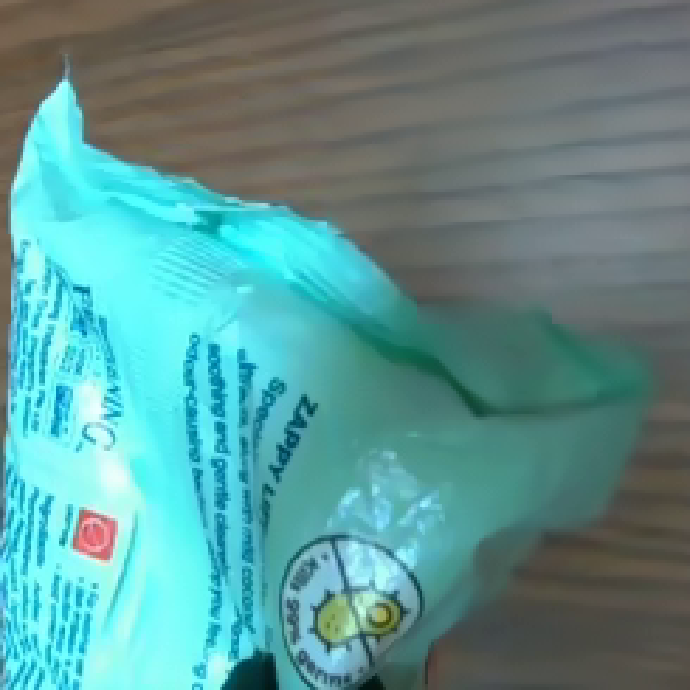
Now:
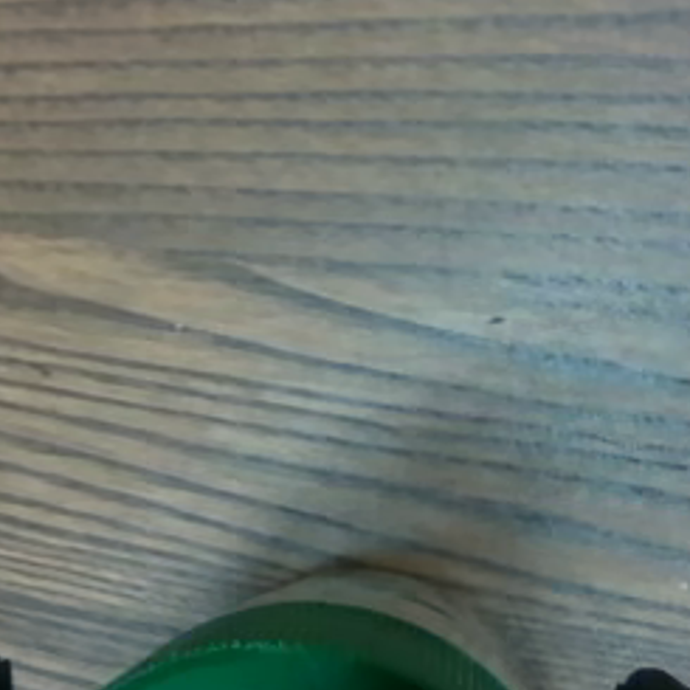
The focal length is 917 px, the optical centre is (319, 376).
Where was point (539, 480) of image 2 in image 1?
out of view
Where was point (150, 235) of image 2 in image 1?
out of view
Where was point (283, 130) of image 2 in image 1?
out of view
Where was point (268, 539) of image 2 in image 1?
out of view
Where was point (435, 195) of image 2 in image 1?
out of view
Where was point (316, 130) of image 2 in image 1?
out of view
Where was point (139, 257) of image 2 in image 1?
out of view
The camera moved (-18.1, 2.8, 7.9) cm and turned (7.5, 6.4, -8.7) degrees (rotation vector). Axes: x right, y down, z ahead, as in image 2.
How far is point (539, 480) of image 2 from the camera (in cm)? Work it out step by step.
In image 1: out of view, so can't triangulate
Depth by eye: about 17.1 cm
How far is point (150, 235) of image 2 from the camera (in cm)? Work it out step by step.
In image 1: out of view, so can't triangulate
Depth by eye: about 18.9 cm
